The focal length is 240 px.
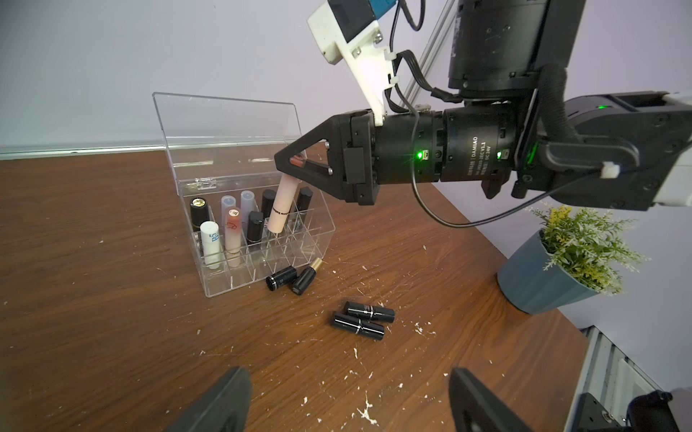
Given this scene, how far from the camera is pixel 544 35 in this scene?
0.150 meters

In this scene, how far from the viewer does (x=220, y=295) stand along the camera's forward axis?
0.318 m

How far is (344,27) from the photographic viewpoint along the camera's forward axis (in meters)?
0.179

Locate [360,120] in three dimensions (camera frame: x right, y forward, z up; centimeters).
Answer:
(1.1, 18.4, 8.1)

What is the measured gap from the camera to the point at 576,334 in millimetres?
512

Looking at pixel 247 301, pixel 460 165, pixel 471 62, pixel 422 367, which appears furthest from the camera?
pixel 422 367

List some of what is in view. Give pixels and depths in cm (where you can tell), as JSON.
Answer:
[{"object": "tilted beige-pink lipstick", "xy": [282, 210], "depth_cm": 27.9}, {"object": "organizer", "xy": [249, 269]}]

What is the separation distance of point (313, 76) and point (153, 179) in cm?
37.5

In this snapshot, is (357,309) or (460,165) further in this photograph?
(357,309)

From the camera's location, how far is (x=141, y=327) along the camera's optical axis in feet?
0.885

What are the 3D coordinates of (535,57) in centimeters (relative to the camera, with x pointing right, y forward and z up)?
(12.2, 15.8, 10.8)

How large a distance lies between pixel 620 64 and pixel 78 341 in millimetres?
852

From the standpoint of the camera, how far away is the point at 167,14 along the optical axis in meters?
0.355

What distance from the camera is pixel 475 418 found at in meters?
0.072

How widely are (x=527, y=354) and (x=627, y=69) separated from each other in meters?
0.490

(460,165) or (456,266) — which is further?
(456,266)

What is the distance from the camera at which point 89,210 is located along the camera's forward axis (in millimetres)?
331

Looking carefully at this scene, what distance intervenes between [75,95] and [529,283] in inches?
31.42
